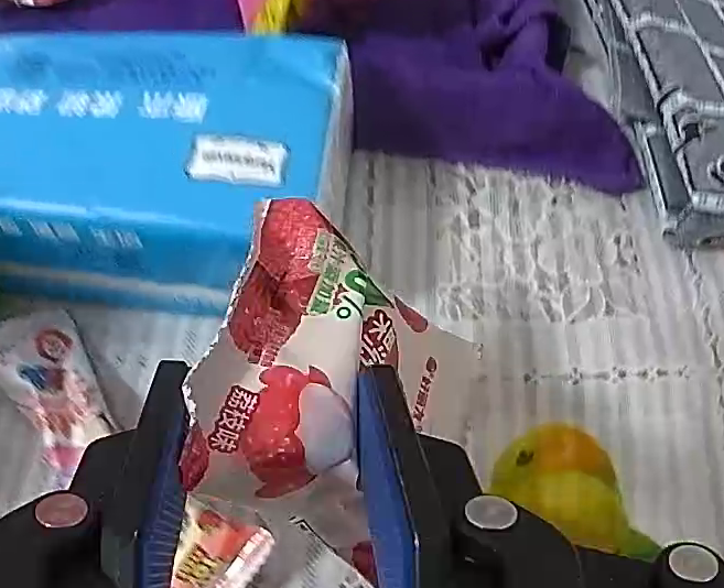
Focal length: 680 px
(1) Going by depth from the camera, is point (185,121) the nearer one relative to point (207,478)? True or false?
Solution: False
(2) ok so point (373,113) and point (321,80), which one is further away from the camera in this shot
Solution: Point (373,113)
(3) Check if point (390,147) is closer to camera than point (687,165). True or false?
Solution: False
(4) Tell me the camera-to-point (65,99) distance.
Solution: 19.7 cm
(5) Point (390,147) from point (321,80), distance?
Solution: 6.3 cm
